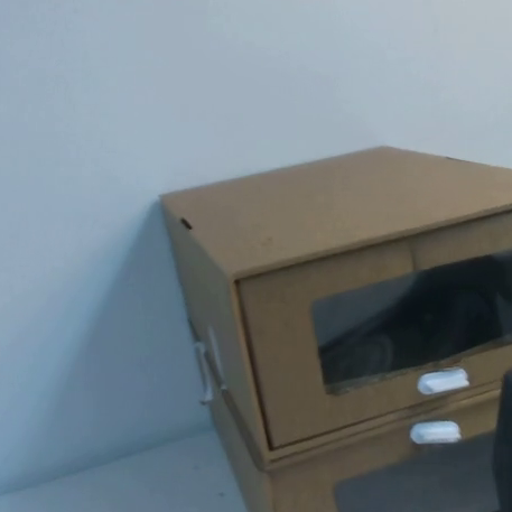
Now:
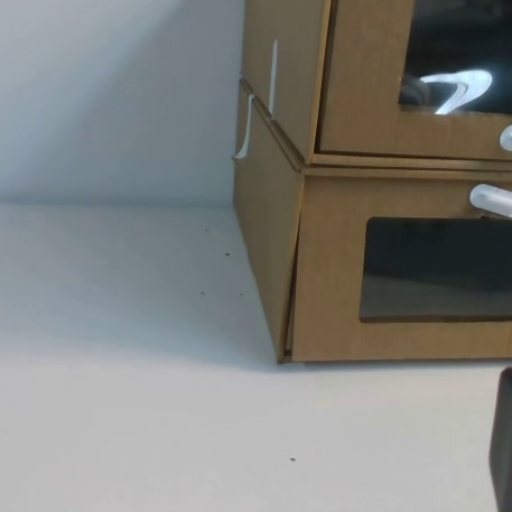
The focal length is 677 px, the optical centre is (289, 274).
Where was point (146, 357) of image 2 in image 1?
out of view
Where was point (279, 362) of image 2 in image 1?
out of view
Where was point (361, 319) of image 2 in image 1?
out of view
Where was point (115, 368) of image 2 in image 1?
out of view
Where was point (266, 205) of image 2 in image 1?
[242, 463]
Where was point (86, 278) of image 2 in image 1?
out of view
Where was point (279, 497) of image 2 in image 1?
out of view
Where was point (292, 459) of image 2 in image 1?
out of view
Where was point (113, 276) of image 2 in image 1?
out of view
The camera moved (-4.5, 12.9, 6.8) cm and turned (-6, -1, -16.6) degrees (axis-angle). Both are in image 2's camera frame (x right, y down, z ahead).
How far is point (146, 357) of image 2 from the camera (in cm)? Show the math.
In image 1: out of view, so can't triangulate
Depth ~ 42.9 cm
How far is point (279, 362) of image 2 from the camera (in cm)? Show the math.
In image 1: out of view, so can't triangulate
Depth ~ 43.8 cm
